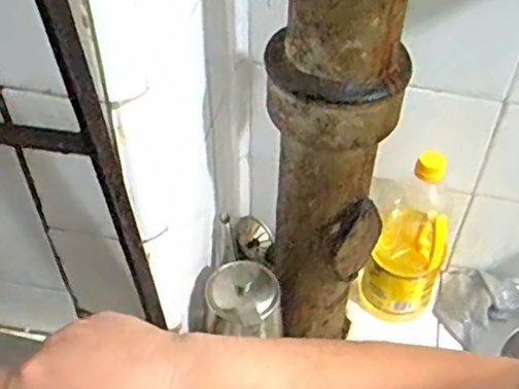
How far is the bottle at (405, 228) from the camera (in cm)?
88.3
